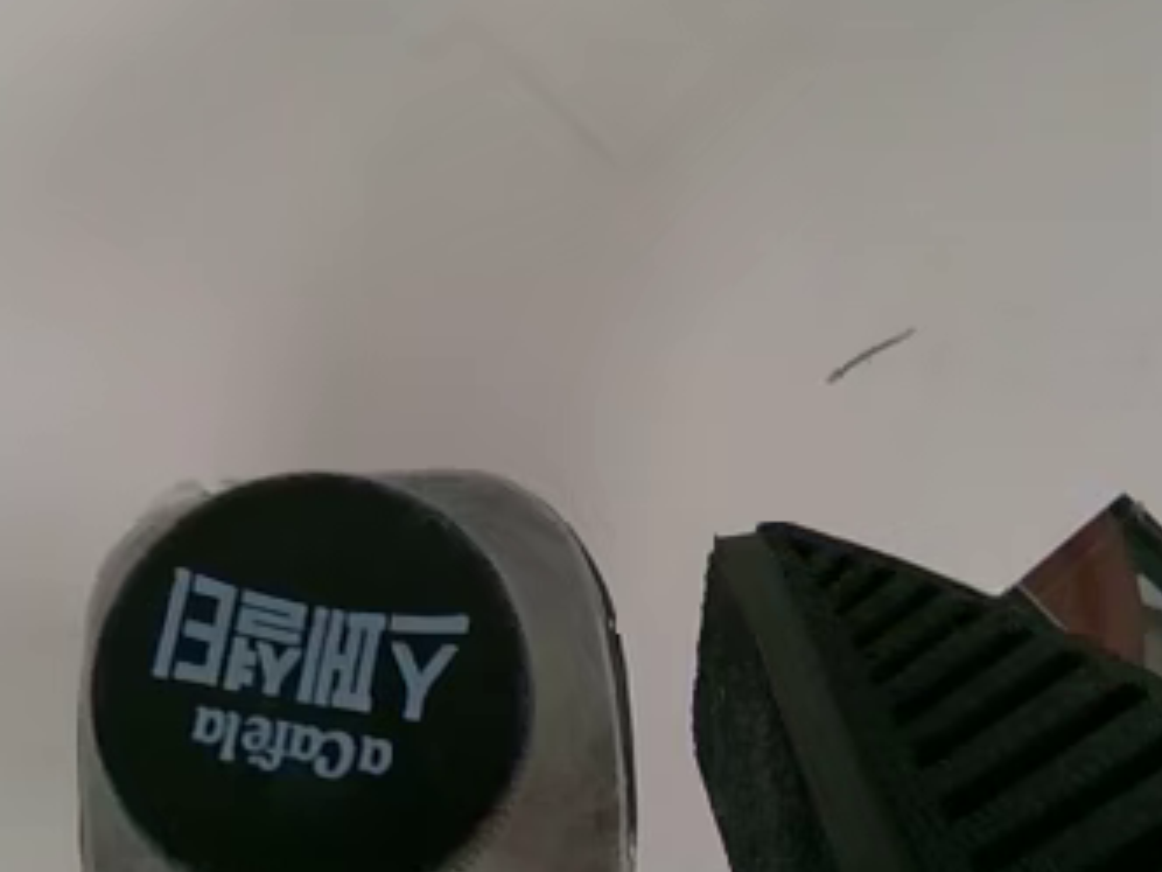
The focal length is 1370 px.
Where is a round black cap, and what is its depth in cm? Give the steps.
Location: (309, 684)
Edges: (92, 693), (526, 693)
Span in pixels = 526 - 92 = 434 px
Actual span ≈ 3.7 cm
Depth = focal length · actual span / span in pixels = 1370 · 3.7 / 434 = 11.7 cm
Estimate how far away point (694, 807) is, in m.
0.273
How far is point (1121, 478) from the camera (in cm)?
28.9
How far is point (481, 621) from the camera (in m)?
0.117
